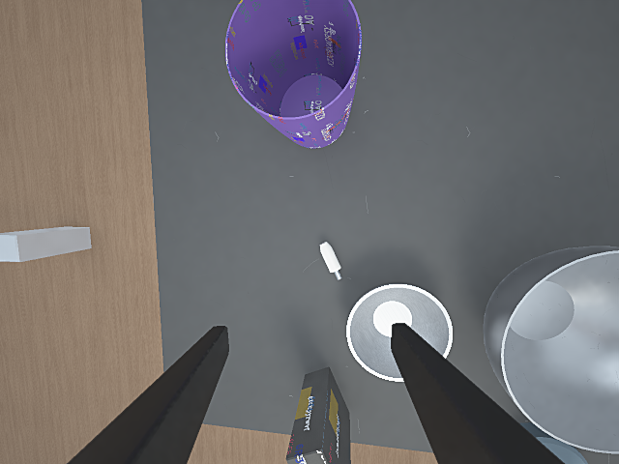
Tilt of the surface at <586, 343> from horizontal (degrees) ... 37
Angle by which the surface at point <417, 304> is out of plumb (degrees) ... 51
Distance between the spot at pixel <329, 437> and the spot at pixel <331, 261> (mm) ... 148
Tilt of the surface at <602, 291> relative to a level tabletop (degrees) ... 44
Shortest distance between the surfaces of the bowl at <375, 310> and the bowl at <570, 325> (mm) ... 23
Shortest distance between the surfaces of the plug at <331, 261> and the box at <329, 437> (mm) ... 101
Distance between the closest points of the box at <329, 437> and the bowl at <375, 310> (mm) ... 41
